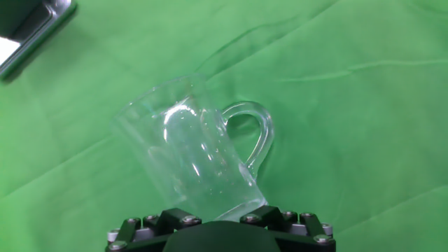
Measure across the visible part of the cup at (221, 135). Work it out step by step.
True span ≈ 12.7 cm
Edge pixels: (154, 184), (262, 107)
Span in the image = sqrt((262 - 154)^2 + (184 - 107)^2) = 133 px
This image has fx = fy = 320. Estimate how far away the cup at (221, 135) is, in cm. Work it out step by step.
Distance from the camera = focal length * true span / span in the image = 320 * 12.7 / 133 = 30.6 cm
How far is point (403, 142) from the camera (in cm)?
28.5
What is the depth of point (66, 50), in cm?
34.0
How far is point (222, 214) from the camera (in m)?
0.286
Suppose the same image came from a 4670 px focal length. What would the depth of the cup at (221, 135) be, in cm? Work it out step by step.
Distance from the camera = focal length * true span / span in the image = 4670 * 12.7 / 133 = 445.9 cm
